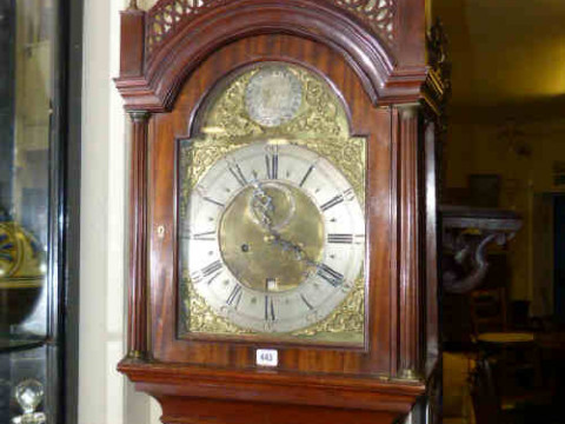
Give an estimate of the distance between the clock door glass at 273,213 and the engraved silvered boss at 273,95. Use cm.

18.6

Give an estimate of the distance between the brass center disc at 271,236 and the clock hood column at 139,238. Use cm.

21.8

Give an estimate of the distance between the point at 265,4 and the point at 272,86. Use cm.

12.9

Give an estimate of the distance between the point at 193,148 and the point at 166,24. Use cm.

20.4

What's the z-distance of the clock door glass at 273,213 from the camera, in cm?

175.2

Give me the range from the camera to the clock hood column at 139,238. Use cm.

179.6

